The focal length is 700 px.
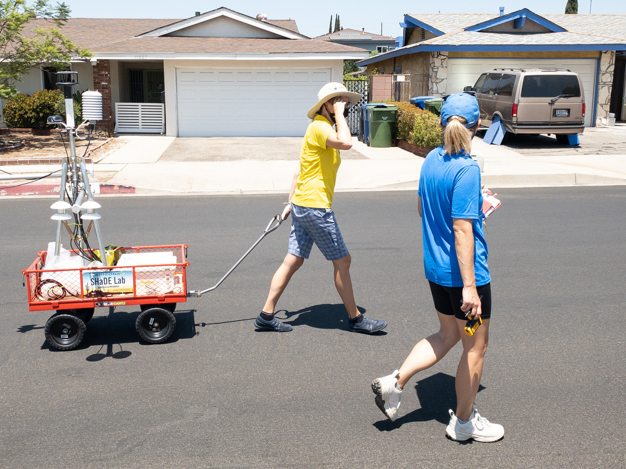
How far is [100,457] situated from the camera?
3606 millimetres

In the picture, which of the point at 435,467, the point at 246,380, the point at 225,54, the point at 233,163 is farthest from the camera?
the point at 225,54

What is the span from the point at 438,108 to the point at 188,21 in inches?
386

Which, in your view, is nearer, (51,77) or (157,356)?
(157,356)

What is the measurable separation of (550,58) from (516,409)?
21097 mm

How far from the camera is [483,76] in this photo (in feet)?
66.5

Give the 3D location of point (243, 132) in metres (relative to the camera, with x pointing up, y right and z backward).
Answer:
(3.30, -2.26, -22.74)

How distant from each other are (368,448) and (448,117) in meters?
1.78

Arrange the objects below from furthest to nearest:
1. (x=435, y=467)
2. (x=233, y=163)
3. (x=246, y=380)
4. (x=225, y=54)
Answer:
(x=225, y=54), (x=233, y=163), (x=246, y=380), (x=435, y=467)

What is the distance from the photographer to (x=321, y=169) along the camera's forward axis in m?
5.26

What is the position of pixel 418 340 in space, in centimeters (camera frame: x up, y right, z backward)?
(-79, 78, -530)

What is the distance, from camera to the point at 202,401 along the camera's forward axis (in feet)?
14.0

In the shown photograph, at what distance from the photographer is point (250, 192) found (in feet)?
42.5

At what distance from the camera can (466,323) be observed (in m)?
3.60

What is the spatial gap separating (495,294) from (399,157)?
1100 centimetres

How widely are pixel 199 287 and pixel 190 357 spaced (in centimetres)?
169

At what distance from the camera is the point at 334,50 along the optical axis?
72.5 feet

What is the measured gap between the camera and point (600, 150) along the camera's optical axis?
17.9 meters

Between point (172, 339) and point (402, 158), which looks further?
point (402, 158)

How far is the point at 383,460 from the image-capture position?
3642 mm

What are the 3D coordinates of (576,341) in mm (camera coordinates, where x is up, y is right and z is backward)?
(-803, 1965, -5356)

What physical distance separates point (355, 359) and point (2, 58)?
680 inches

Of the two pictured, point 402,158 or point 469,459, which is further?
point 402,158
